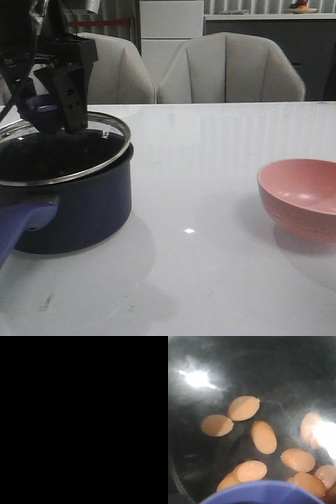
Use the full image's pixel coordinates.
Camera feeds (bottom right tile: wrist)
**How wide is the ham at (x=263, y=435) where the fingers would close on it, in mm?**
Best guess: 18 millimetres.

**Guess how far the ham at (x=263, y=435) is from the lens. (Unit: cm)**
That's 23.3 centimetres.

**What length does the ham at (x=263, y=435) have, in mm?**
I'd say 27 millimetres.

